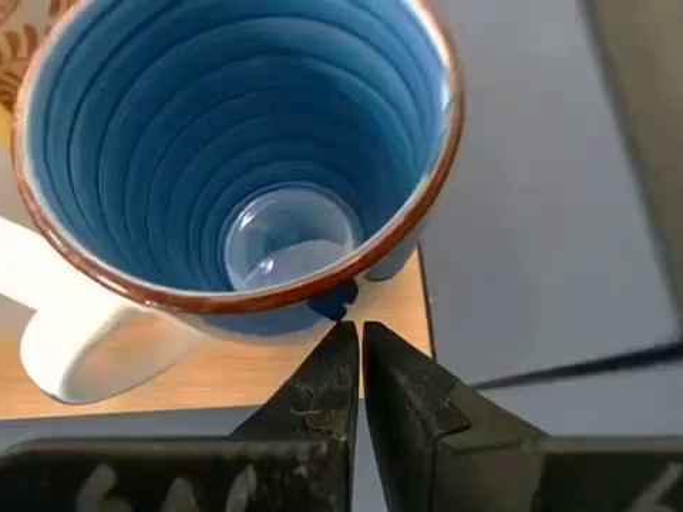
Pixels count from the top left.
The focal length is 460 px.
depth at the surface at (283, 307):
2.9 inches
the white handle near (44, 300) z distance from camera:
3.8 inches
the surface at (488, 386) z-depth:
7.9 inches
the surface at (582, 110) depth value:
9.9 inches
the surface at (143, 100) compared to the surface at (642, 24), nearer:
the surface at (143, 100)
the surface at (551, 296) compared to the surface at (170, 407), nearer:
the surface at (170, 407)
